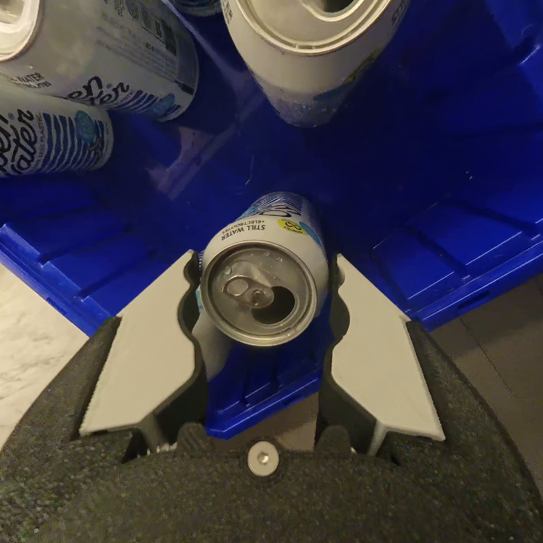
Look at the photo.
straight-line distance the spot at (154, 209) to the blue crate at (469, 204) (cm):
24.1
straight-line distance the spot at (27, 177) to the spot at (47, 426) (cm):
21.8
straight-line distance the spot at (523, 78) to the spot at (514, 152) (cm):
4.4
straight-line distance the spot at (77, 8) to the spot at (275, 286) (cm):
12.7
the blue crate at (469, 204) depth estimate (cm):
18.0
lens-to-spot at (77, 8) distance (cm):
10.2
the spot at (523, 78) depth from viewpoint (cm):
11.5
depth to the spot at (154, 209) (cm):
24.5
